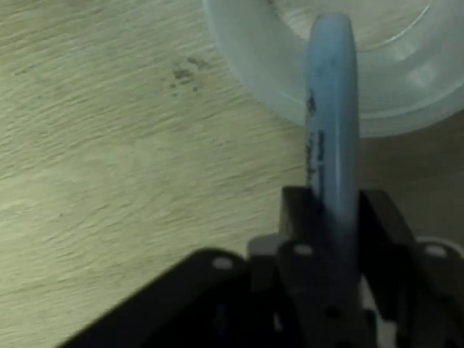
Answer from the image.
What is the real-world size of the pen at its longest?
a. 4.0 centimeters
b. 6.6 centimeters
Answer: b.
Can you estimate how wide the pen actually is?
Answer: 1.5 centimeters
